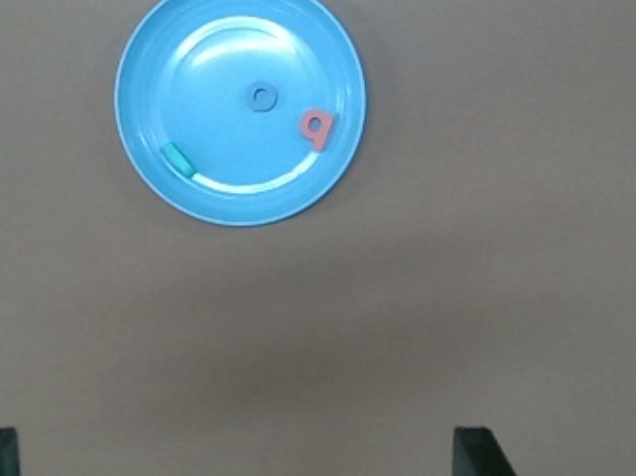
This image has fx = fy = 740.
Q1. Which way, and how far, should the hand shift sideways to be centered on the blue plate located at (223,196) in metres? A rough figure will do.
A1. left by 0.04m

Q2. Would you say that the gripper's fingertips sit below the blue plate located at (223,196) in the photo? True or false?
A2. true

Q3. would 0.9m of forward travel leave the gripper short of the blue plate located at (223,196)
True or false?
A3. false

